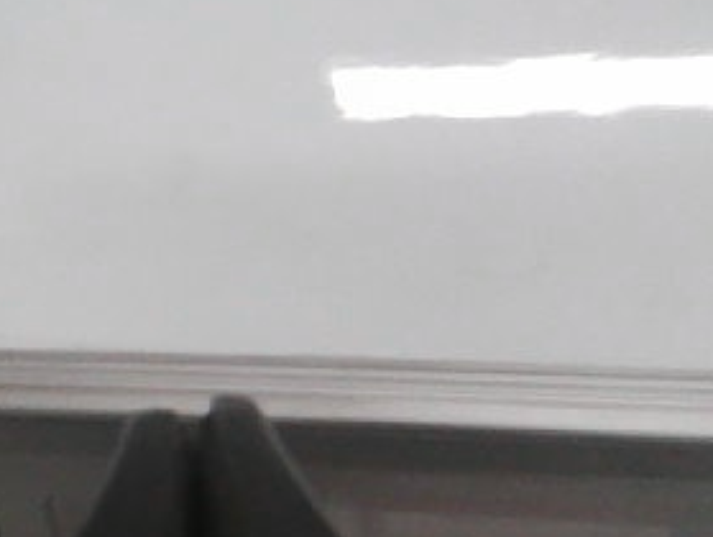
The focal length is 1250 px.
(1) How far does the camera sit from the surface at (384, 515), in centimetres? Answer in a sentence.
Solution: In this image, the depth of the surface at (384, 515) is roughly 43.4 centimetres.
(2) Guess how far the surface at (90, 520) is from the lens. (Unit: centimetres) Answer in a sentence.
Solution: The range from the camera to the surface at (90, 520) is 9.2 centimetres.
(3) What distance separates the surface at (499, 37) from the surface at (640, 83), in centimetres? Answer in a sentence.
Solution: A straight line from the surface at (499, 37) to the surface at (640, 83) would be 3.8 centimetres long.
(4) Report the depth value at the surface at (640, 83). (Unit: centimetres) Answer in a sentence.
Solution: Along the camera's viewing axis, the surface at (640, 83) is 33.7 centimetres out.
(5) How far apart, point to point, are the surface at (384, 515) and the surface at (325, 164), in centimetres? Answer in a sentence.
Solution: Taking depth into account, the surface at (384, 515) and the surface at (325, 164) are 14.2 centimetres apart.
(6) Distance of the surface at (499, 37) from the lens, in centimetres? Answer in a sentence.
Solution: Seen from the camera, the surface at (499, 37) lies at a depth of 33.9 centimetres.
(7) Please tell me the depth of the surface at (93, 34) as seen from the camera. (Unit: centimetres) Answer in a sentence.
Solution: The distance from the camera to the surface at (93, 34) comes out to 34.8 centimetres.
